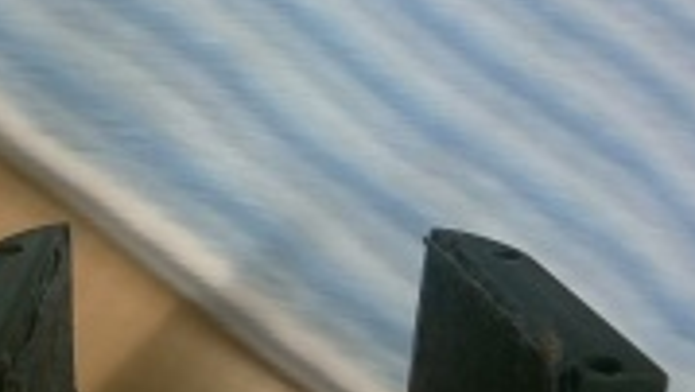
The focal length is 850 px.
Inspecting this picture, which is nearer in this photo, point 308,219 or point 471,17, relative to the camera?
point 308,219

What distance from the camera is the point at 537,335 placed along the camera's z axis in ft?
0.270

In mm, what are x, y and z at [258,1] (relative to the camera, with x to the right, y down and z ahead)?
(-18, -38, 169)

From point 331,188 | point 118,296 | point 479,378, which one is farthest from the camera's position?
point 331,188

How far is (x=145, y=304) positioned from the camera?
0.460 ft

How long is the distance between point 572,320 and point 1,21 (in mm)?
111

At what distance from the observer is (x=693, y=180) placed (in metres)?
0.196

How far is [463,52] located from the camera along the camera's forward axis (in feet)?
0.606

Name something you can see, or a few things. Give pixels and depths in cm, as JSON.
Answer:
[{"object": "cloth", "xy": [514, 36], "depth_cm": 19.1}]

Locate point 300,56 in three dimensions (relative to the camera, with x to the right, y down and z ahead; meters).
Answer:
(-0.010, -0.027, 0.169)

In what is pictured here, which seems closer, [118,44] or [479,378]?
[479,378]

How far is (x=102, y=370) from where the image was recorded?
13.3cm

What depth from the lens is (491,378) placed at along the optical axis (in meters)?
0.087

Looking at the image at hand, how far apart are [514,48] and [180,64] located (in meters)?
0.073

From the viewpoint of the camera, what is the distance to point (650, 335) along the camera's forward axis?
6.98 inches

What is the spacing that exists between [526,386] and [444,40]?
0.114 meters

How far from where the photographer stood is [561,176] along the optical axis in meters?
0.183

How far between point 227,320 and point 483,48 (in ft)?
0.268
